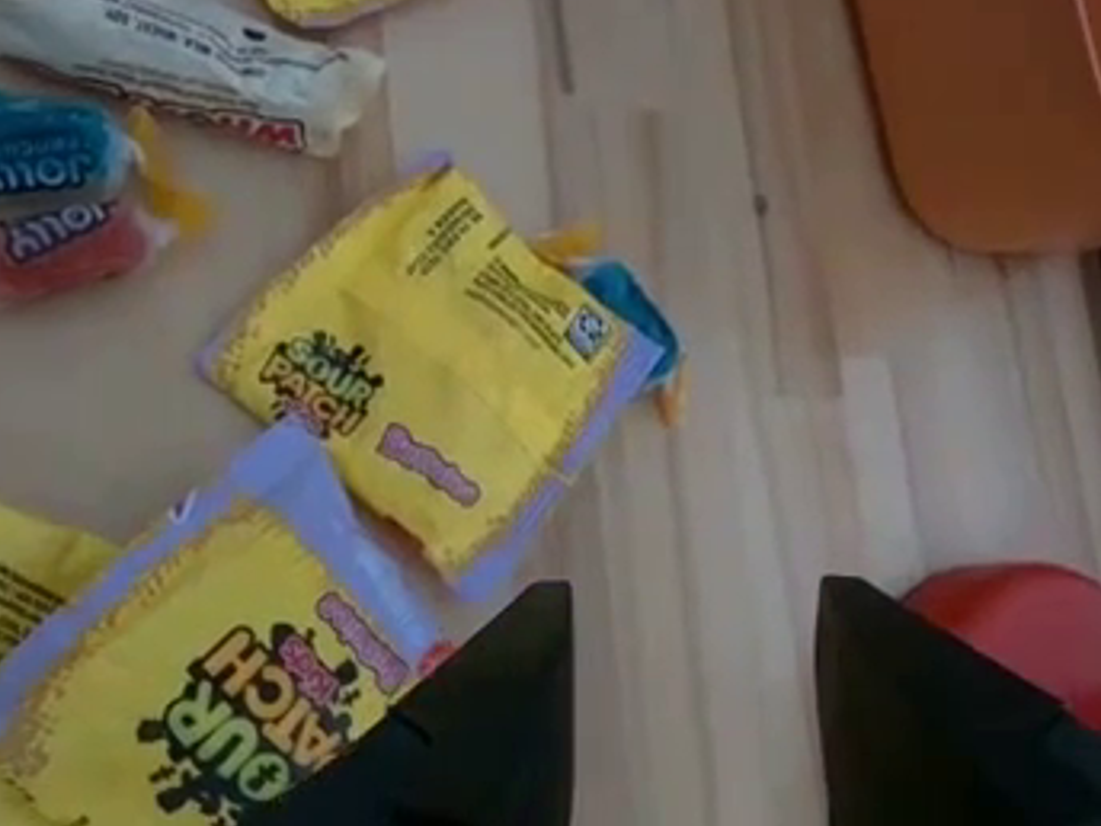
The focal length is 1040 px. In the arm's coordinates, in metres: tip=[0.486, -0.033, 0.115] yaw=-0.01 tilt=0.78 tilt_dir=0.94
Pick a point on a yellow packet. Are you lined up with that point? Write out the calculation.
Yellow packet: at (225, 661)
Going straight down, the gripper lands at: (342, 657)
Offset right in the picture ≈ -0.022 m
Offset up in the picture ≈ -0.002 m
Picture right, in the arm's axes = (cos(yaw), sin(yaw)) = (cos(-0.01), sin(-0.01)) = (1.000, -0.010)
Picture up, in the arm's axes = (-sin(yaw), cos(yaw)) = (0.010, 1.000)
Move = offset right * picture right + offset up * picture up = -0.022 * (1.000, -0.010) + (-0.002) * (0.010, 1.000) = (-0.022, -0.002) m
Target = tip + move = (0.486, -0.033) + (-0.022, -0.002) = (0.464, -0.035) m
Distance to move = sqrt((-0.022)^2 + (-0.002)^2) = 0.022 m
Lined up (within 0.02 m)? 0.022 >= 0.02, so no
